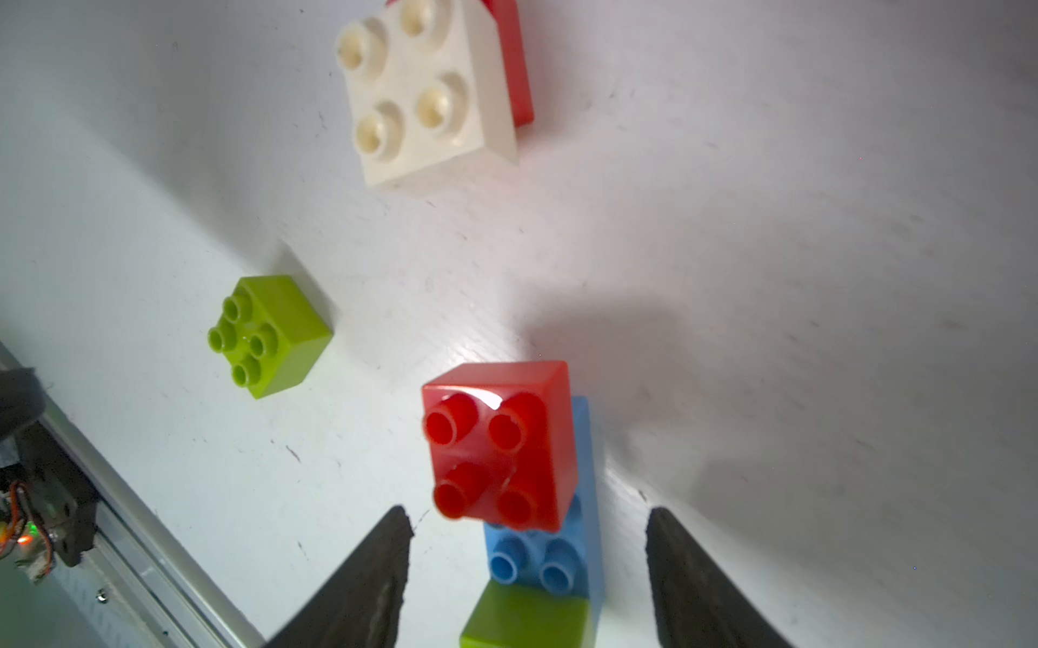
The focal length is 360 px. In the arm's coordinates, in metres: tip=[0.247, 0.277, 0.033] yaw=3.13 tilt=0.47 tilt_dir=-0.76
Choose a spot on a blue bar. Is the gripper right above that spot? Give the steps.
Blue bar: pixel (528, 561)
Going straight down, the gripper lands at: (550, 472)
Offset right in the picture ≈ 0.000 m
Offset up in the picture ≈ -0.014 m
Picture right, in the arm's axes = (cos(yaw), sin(yaw)) = (cos(3.13), sin(3.13)) = (-1.000, 0.012)
Picture up, in the arm's axes = (-sin(yaw), cos(yaw)) = (-0.012, -1.000)
Move = offset right × picture right + offset up × picture up = 0.000 × (-1.000, 0.012) + (-0.014) × (-0.012, -1.000) = (0.000, 0.014) m
New position = tip + move = (0.247, 0.277) + (0.000, 0.014) = (0.247, 0.291) m
Length of the move = √(0.000² + 0.014²) = 0.014 m
Lined up (within 0.02 m)? 0.014 < 0.02, so yes
